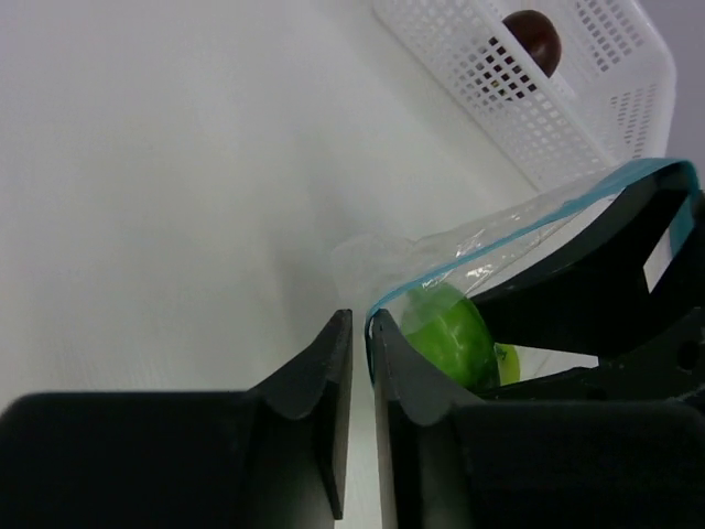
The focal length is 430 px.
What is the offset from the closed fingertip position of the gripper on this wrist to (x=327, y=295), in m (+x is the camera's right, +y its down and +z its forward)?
(-0.024, 0.004, 0.172)

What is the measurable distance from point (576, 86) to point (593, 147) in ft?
0.800

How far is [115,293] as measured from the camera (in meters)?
0.252

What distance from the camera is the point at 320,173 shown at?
343 millimetres

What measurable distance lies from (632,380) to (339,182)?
10.44 inches

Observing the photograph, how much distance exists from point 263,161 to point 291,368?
254 mm

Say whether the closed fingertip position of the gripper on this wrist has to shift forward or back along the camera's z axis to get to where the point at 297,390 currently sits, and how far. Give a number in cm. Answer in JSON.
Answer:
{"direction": "back", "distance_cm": 7.0}

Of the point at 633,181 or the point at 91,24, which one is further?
the point at 91,24

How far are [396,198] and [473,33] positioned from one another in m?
0.152

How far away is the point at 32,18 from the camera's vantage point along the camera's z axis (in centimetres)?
26.4

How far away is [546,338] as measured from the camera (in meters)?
0.207

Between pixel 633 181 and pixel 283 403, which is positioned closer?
pixel 283 403

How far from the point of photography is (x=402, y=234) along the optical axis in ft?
1.213

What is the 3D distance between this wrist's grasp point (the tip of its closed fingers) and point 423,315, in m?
0.036

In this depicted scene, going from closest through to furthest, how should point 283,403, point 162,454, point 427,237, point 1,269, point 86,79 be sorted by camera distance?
point 162,454 → point 283,403 → point 1,269 → point 86,79 → point 427,237

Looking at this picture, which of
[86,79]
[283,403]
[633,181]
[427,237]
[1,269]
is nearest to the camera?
[283,403]

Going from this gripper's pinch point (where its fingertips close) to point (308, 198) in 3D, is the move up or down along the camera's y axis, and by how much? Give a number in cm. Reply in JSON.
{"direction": "up", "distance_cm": 7.0}

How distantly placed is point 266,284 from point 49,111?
16.7 centimetres

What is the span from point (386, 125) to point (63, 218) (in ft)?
0.864

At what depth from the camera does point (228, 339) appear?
0.913 feet

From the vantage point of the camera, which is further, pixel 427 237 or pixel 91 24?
pixel 427 237

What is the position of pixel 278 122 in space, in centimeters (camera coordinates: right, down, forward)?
(-6.2, -11.1, 33.4)

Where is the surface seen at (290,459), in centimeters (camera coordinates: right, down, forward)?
(-0.8, 2.4, 5.2)

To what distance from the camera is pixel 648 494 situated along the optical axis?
29 millimetres

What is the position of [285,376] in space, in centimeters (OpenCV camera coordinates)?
(-1.5, 2.3, 8.9)

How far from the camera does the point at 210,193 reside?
0.966 feet

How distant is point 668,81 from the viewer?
19.32 inches
